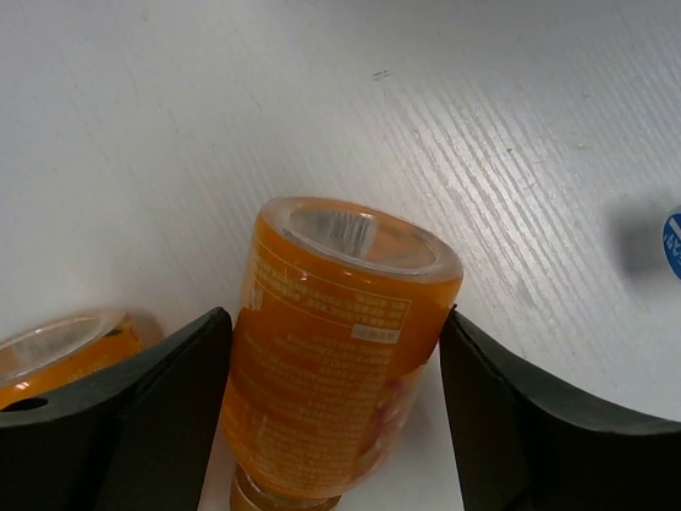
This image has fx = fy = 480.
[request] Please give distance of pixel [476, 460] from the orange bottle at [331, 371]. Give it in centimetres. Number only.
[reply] 4.0
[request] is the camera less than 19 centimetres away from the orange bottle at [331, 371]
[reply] Yes.
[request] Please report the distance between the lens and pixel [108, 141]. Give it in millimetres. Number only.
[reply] 199
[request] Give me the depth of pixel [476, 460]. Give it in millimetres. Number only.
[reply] 100
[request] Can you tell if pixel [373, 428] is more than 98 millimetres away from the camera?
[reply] Yes.
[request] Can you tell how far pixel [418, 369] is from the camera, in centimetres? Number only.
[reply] 13.4
